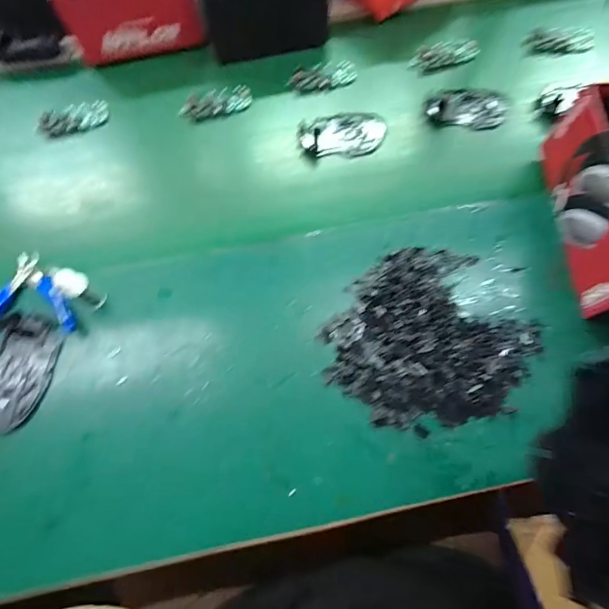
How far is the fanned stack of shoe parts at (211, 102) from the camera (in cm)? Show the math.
Endpoints: (179, 112), (252, 96)
True size ~ 10.9 cm
Apparent size = sqrt((252 - 179)**2 + (112 - 96)**2) = 75 px
Focal length ~ 350 px
Distance = focal length * true size / apparent size = 350 * 10.9 / 75 = 50.9 cm
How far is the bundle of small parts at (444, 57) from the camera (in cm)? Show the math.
Endpoints: (409, 64), (478, 46)
True size ~ 10.8 cm
Apparent size = sqrt((478 - 409)**2 + (64 - 46)**2) = 71 px
Distance = focal length * true size / apparent size = 350 * 10.8 / 71 = 53.2 cm
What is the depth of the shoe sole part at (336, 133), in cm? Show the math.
Endpoints: (296, 136), (386, 134)
True size ~ 12.3 cm
Apparent size = sqrt((386 - 296)**2 + (136 - 134)**2) = 90 px
Distance = focal length * true size / apparent size = 350 * 12.3 / 90 = 47.8 cm
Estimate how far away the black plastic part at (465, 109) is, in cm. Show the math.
Endpoints: (423, 107), (507, 110)
True size ~ 12.0 cm
Apparent size = sqrt((507 - 423)**2 + (110 - 107)**2) = 84 px
Distance = focal length * true size / apparent size = 350 * 12.0 / 84 = 50.0 cm
